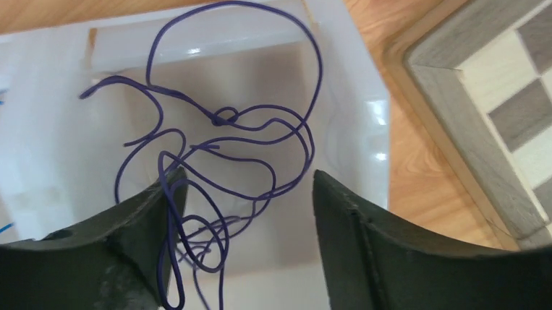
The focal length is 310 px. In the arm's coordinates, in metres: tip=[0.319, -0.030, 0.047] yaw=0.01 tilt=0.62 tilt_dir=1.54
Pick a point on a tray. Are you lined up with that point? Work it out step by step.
Tray: at (373, 136)
Where the gripper would land if lowered vertically: (246, 150)
Gap right in the image ≈ 0.040 m
Gap up in the image ≈ 0.030 m
Image right, in the arm's axes = (cos(yaw), sin(yaw)) = (cos(0.01), sin(0.01)) = (1.000, 0.010)
Image up, in the arm's axes = (-sin(yaw), cos(yaw)) = (-0.010, 1.000)
Move = gap right × image right + gap up × image up = 0.040 × (1.000, 0.010) + 0.030 × (-0.010, 1.000) = (0.040, 0.030) m
New position = tip + move = (0.319, -0.030) + (0.040, 0.030) = (0.359, 0.000) m
Distance to move = √(0.040² + 0.030²) = 0.050 m
Lined up (within 0.02 m)? 0.050 ≥ 0.02, so no
